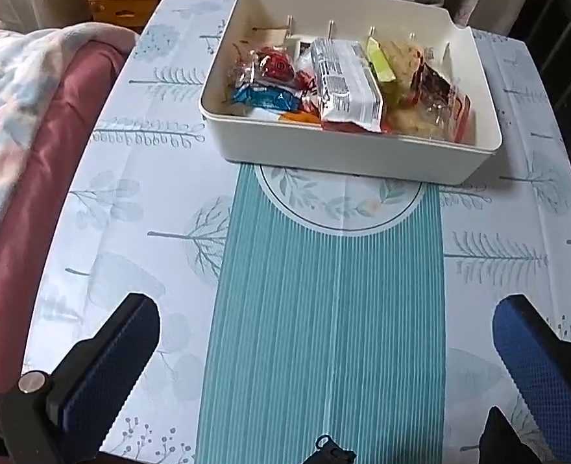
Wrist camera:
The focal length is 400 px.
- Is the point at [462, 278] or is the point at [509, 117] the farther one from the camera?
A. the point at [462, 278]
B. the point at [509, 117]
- B
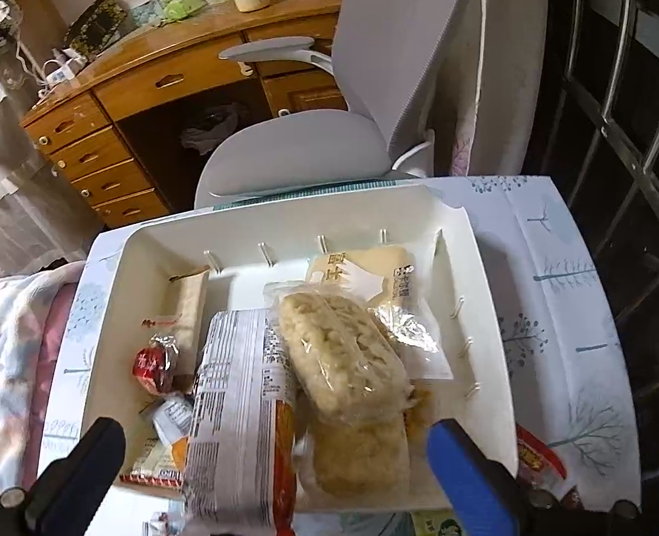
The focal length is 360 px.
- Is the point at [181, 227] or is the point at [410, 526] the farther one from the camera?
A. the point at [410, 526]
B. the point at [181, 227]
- B
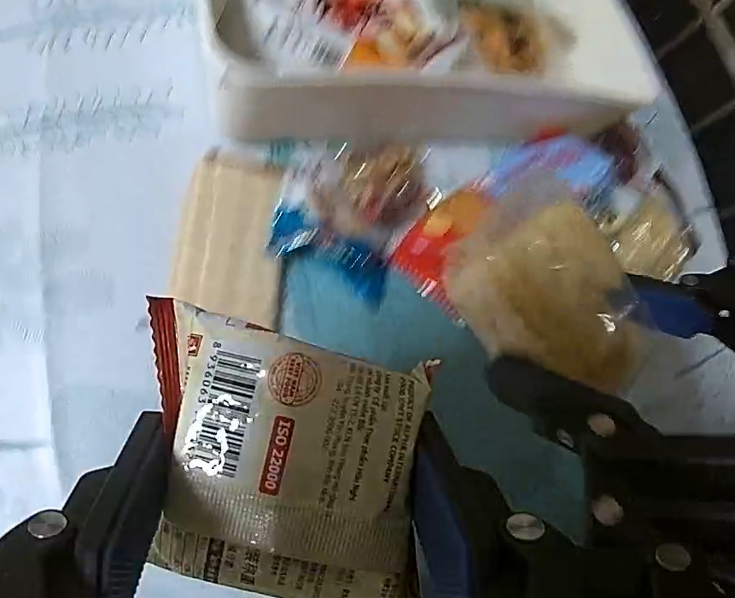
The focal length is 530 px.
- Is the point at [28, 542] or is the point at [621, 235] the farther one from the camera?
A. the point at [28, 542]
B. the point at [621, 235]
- B
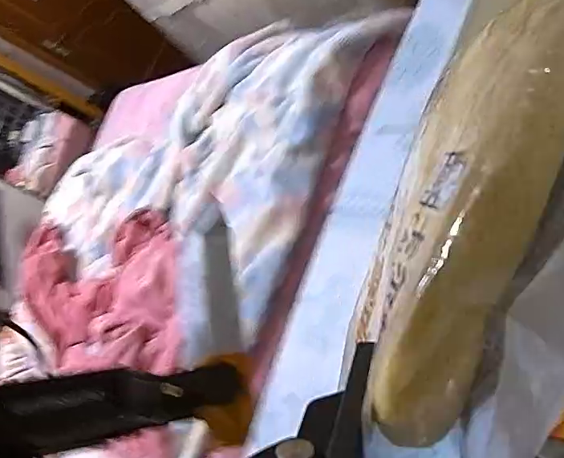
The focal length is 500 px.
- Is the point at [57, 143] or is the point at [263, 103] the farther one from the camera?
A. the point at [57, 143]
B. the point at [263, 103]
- A
